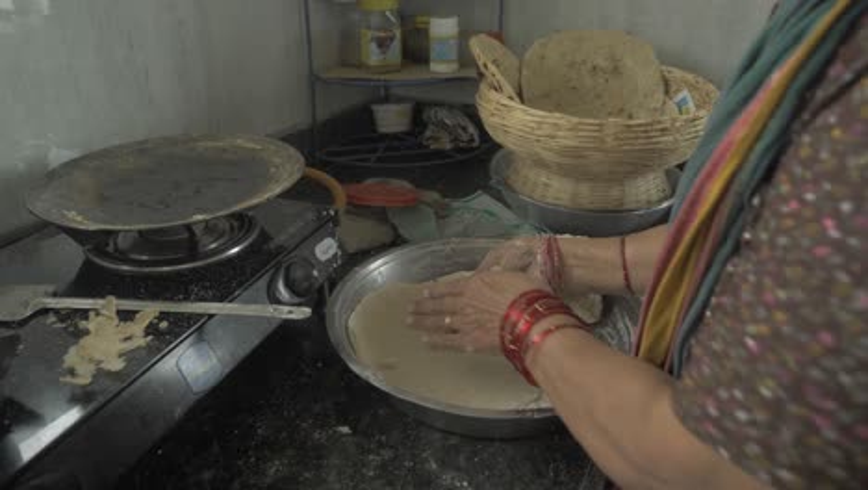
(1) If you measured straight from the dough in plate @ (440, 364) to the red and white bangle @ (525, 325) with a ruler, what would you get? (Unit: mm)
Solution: around 187 mm
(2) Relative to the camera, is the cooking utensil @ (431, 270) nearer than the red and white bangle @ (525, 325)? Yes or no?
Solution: no
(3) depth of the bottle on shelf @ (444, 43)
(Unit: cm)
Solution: around 143.6 cm
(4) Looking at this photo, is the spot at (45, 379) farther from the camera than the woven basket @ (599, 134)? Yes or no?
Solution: no
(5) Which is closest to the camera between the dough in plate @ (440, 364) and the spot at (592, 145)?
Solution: the dough in plate @ (440, 364)
